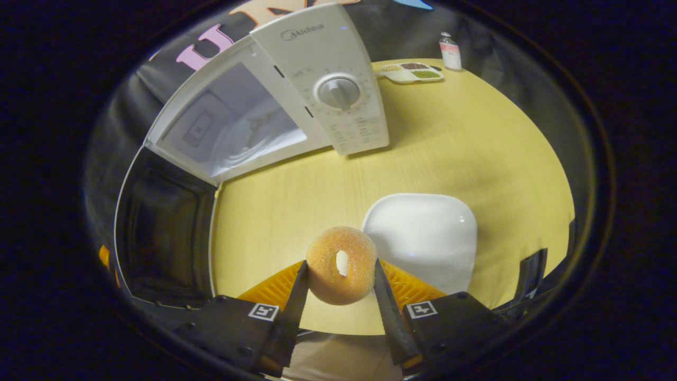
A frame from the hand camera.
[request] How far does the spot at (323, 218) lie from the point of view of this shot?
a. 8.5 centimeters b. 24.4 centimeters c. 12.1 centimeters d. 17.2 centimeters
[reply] b
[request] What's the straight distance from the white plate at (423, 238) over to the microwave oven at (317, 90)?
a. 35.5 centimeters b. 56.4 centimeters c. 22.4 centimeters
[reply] c
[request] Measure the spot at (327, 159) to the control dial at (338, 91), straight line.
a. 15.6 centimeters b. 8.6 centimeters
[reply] a
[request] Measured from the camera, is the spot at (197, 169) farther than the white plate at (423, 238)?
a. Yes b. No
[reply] a
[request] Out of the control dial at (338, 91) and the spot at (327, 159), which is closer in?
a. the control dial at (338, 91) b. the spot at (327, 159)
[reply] a
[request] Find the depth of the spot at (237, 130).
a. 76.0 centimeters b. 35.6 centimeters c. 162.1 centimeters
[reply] b
